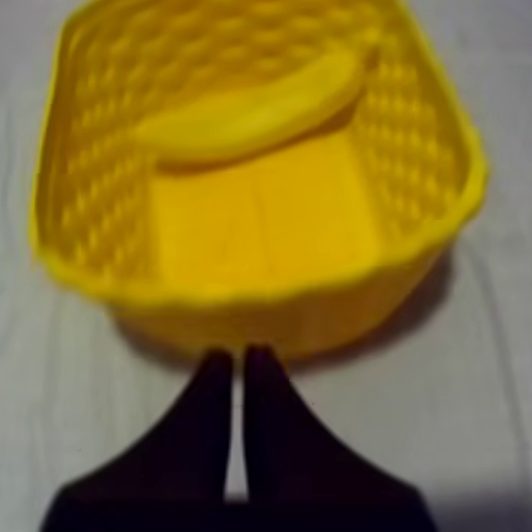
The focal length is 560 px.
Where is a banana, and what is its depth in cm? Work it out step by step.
Position in the image: (237, 123)
Edge pixels: (155, 152), (363, 76)
Span in pixels = √((363 - 155)² + (152 - 76)²) = 221 px
True span ≈ 13.6 cm
Depth = focal length × true span / span in pixels = 560 × 13.6 / 221 = 34.5 cm
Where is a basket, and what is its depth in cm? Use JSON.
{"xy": [271, 249], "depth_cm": 31.2}
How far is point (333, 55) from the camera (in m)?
0.331
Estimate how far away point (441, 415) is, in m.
0.257
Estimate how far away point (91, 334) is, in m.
0.296
